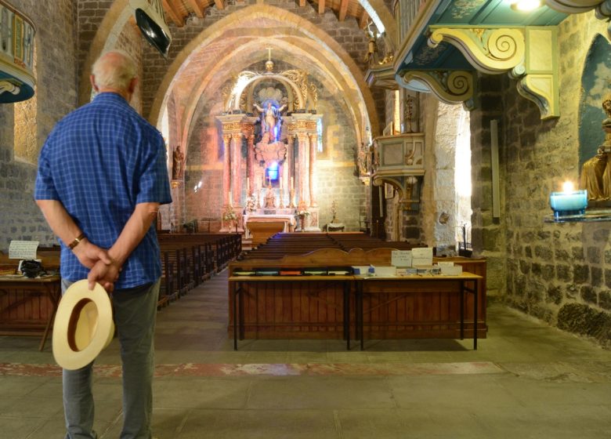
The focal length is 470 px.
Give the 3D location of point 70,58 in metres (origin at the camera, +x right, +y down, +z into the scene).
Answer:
(-5.48, -3.76, 10.94)

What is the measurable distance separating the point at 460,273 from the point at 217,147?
16.5 metres

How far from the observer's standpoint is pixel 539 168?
5047mm

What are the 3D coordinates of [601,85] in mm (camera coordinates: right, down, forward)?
(2659, -1201, 4211)

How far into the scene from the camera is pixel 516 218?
561 cm

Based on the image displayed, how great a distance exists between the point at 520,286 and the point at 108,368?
4.50 m

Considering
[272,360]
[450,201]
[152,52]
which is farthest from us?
[152,52]

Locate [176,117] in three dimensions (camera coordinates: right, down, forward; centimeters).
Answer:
(-495, -390, 1800)

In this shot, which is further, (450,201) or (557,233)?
(450,201)

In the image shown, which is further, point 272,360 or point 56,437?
point 272,360

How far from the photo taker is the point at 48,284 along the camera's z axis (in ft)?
14.2

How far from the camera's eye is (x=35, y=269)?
424 centimetres

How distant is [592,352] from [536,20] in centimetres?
308

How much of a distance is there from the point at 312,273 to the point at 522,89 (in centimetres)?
283

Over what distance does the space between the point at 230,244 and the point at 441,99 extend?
26.4ft

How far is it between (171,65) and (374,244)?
11.1 m

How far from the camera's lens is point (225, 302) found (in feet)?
21.5

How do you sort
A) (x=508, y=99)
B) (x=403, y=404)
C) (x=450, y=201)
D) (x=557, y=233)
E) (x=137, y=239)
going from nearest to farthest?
(x=137, y=239), (x=403, y=404), (x=557, y=233), (x=508, y=99), (x=450, y=201)

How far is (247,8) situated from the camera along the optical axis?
15.0 m

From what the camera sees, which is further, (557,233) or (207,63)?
(207,63)

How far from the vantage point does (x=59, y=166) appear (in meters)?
1.84

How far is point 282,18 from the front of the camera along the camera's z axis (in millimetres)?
15391

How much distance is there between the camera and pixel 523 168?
542cm
